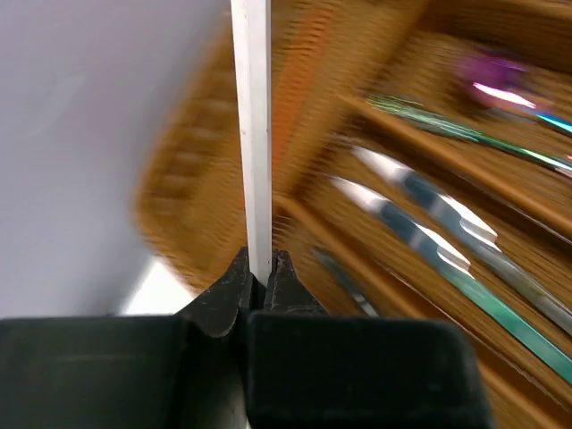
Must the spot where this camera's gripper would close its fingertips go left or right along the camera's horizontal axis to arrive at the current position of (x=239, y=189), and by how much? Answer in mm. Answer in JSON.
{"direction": "left", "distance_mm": 32}

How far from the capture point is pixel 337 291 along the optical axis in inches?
11.09

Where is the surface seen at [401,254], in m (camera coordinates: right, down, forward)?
(0.091, 0.027, 0.261)

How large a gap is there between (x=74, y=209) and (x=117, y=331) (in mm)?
339

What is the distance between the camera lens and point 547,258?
0.218 meters

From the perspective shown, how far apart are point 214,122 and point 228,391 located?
0.274 meters

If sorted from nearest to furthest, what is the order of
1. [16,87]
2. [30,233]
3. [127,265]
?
[16,87] → [30,233] → [127,265]

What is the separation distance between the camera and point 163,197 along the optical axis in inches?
12.60

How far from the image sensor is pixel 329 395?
3.0 cm

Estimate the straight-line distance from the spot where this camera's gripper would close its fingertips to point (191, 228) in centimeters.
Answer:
20.5

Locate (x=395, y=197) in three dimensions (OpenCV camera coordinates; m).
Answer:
(0.089, -0.016, 0.268)

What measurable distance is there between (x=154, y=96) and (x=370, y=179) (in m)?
0.199

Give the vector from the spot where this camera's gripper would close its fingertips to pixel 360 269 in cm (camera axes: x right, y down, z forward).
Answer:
(6.4, 2.1, 10.5)

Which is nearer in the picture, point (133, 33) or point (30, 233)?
point (133, 33)

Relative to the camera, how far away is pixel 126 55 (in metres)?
0.269

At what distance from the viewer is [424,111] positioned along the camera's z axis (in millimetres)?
258

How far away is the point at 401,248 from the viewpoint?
0.262 m

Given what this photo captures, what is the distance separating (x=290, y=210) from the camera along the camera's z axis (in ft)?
0.825

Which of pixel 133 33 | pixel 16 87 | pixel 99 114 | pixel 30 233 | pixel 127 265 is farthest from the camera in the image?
pixel 127 265

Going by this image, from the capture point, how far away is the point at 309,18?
29.9 centimetres

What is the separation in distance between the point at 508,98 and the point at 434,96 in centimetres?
4.7

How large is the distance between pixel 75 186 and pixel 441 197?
30.3cm

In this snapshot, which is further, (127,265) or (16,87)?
(127,265)

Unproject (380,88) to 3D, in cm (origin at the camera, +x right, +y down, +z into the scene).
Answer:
(8.0, -10.2, 27.7)

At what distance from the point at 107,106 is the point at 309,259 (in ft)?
0.682

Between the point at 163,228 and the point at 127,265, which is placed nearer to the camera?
the point at 163,228

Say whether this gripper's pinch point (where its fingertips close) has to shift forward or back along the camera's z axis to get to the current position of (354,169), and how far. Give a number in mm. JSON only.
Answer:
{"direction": "forward", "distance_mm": 134}
